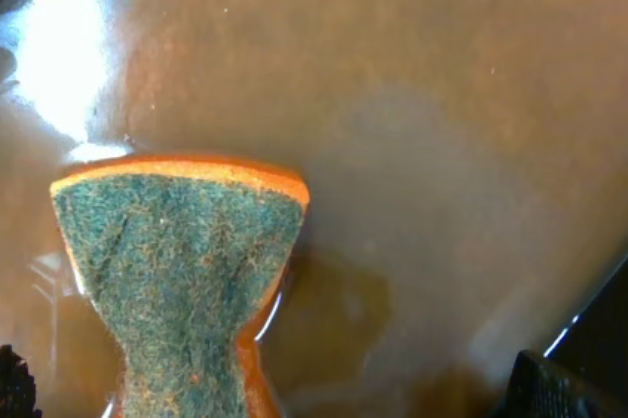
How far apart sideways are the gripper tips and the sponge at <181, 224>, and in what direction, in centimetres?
1.7 centimetres left
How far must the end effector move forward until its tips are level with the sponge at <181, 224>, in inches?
0.6 inches
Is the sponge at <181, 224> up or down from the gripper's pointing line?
up
